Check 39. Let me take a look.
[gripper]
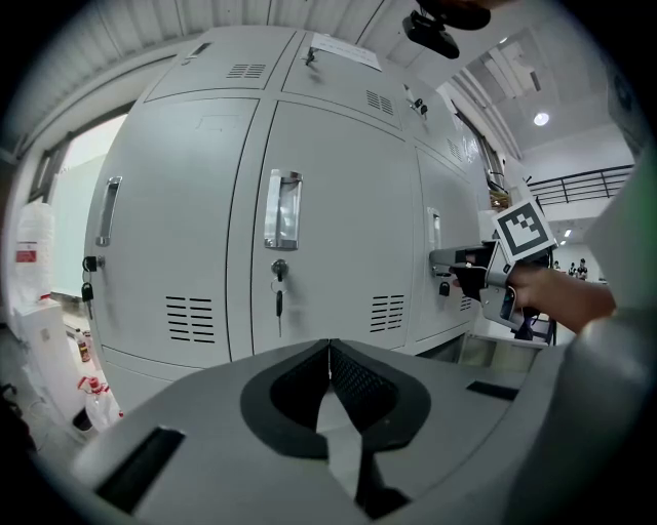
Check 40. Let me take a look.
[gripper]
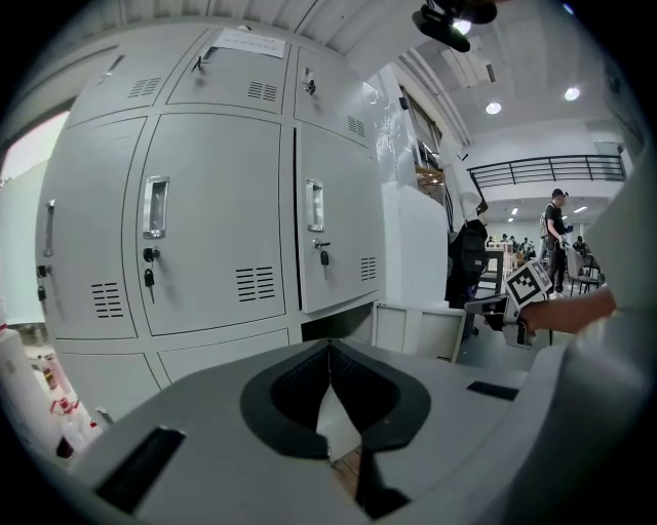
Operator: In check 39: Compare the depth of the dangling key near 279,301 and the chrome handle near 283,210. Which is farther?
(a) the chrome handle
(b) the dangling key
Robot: a
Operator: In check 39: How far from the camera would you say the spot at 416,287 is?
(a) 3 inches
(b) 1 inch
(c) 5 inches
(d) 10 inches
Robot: d
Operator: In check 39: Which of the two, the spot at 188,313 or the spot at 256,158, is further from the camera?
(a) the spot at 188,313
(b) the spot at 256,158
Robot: b
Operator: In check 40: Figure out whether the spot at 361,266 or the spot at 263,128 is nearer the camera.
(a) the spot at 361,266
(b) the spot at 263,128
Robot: b
